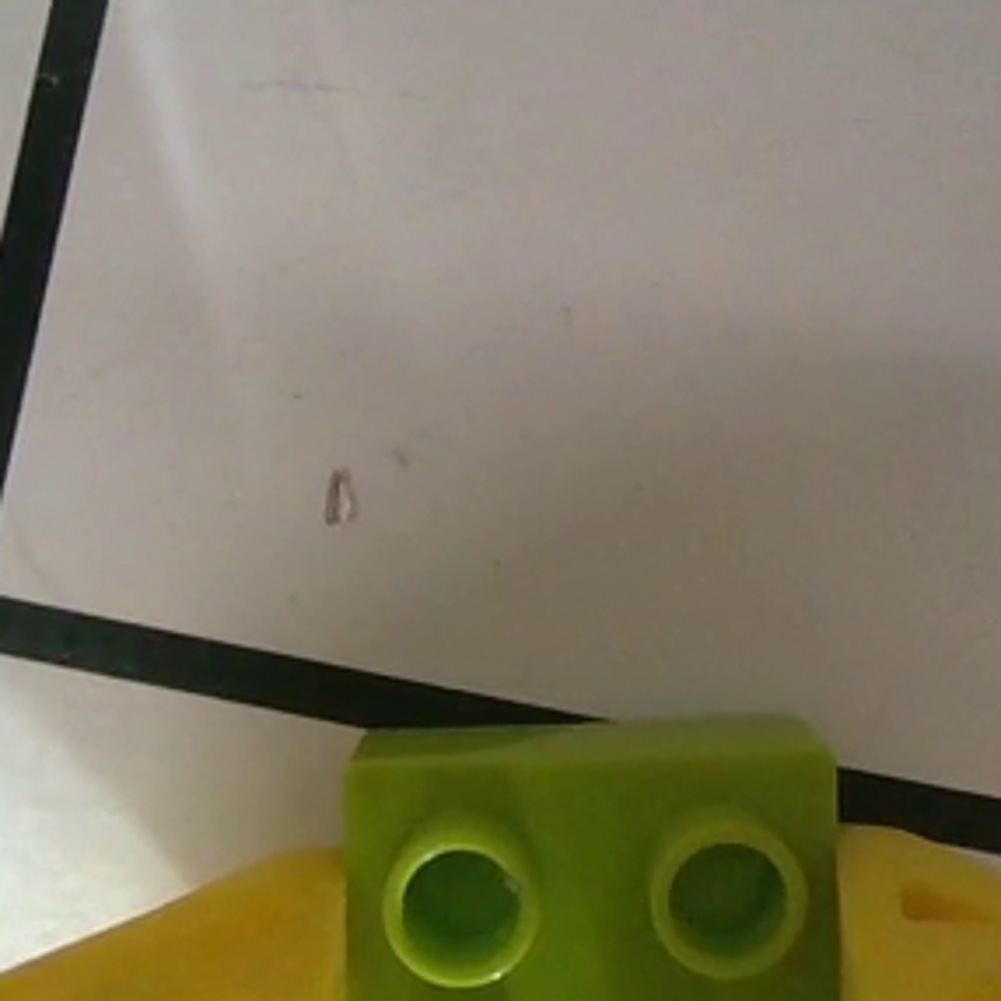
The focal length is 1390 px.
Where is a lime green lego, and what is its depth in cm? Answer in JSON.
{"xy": [593, 908], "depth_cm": 8.1}
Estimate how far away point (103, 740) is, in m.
0.096
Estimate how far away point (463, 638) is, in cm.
9.7
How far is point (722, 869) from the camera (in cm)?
8.3
